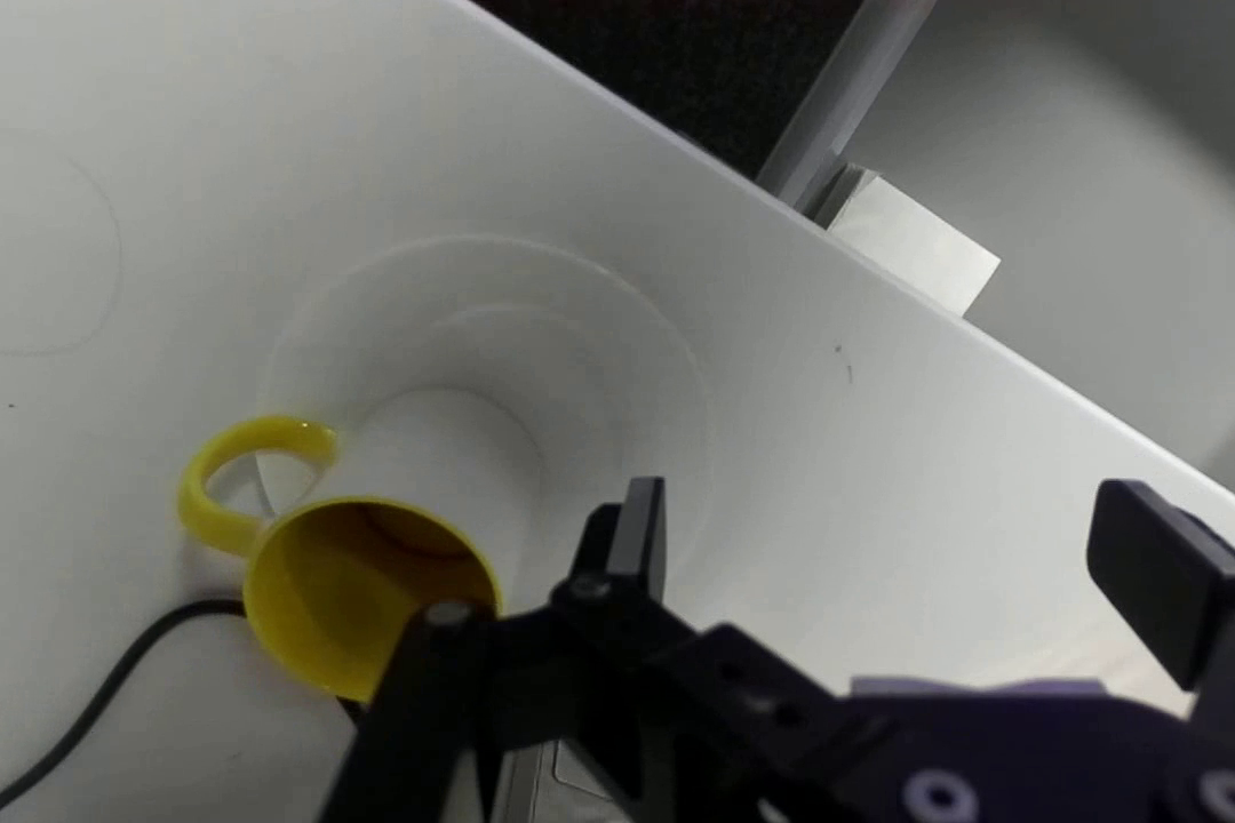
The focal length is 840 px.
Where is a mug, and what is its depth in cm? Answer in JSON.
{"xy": [323, 578], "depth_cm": 30.4}
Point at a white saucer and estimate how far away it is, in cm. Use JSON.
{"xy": [489, 316], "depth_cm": 33.2}
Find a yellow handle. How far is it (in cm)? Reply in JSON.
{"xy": [225, 529], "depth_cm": 26.5}
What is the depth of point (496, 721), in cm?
10.9
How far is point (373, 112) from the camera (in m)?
0.300
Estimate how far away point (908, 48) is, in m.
0.501
